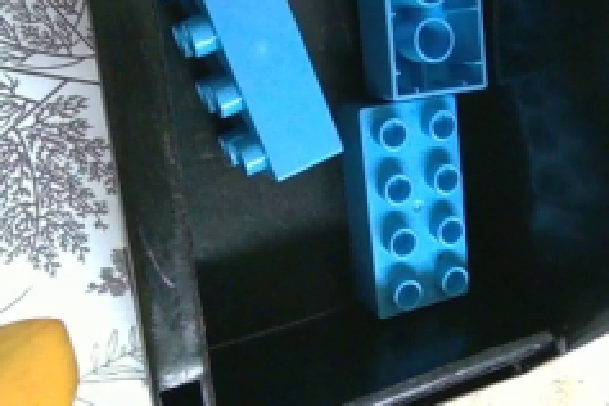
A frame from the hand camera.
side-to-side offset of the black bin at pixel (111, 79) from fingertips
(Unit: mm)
left 42 millimeters
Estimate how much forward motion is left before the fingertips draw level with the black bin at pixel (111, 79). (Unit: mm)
19 millimeters
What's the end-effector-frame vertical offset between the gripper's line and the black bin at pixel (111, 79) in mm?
up 35 millimeters
